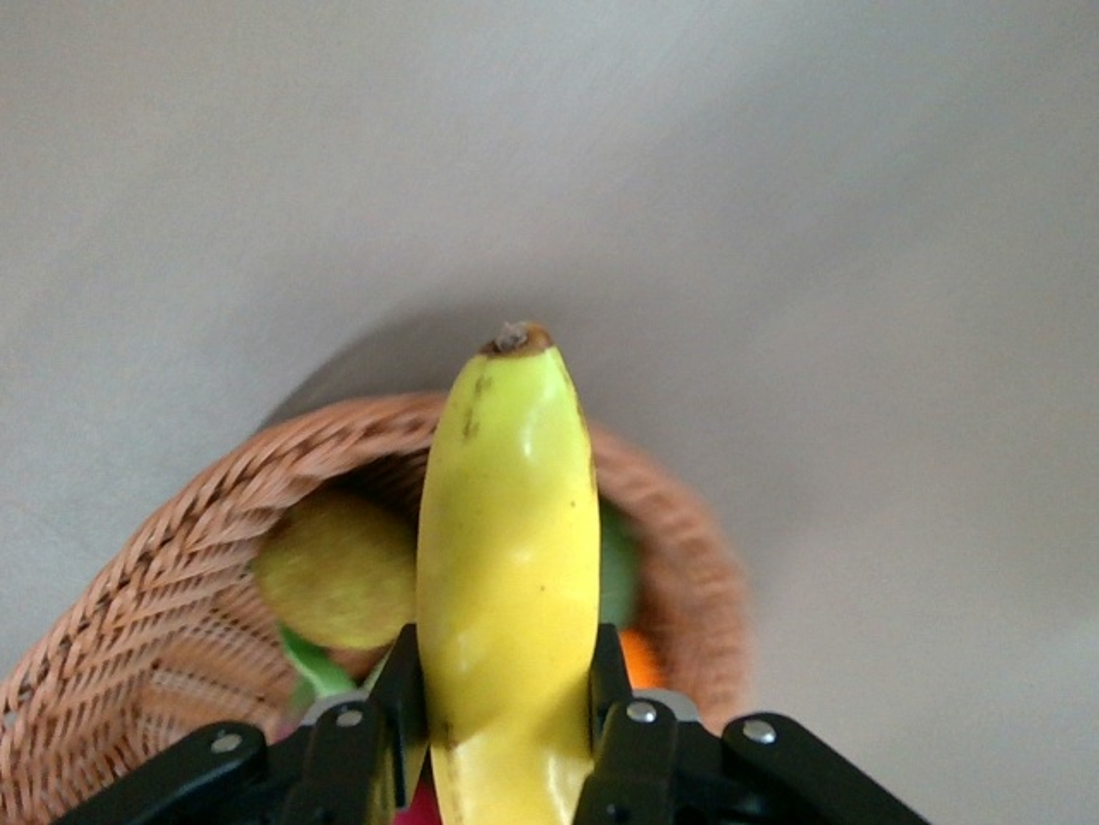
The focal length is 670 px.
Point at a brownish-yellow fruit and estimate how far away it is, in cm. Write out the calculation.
Location: (333, 568)
Opposite edges: (306, 637), (380, 507)
Apparent size = √((380 - 306)² + (637 - 507)²) = 150 px
True size ≈ 5.5 cm
Depth = focal length · true size / apparent size = 670 · 5.5 / 150 = 24.6 cm
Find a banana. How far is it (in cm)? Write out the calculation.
Location: (509, 507)
Opposite edges: (418, 574), (598, 574)
Apparent size = 598 - 418 = 180 px
True size ≈ 3.7 cm
Depth = focal length · true size / apparent size = 670 · 3.7 / 180 = 13.8 cm
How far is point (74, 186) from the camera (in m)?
0.244
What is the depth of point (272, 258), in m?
0.258
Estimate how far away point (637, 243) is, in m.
0.269
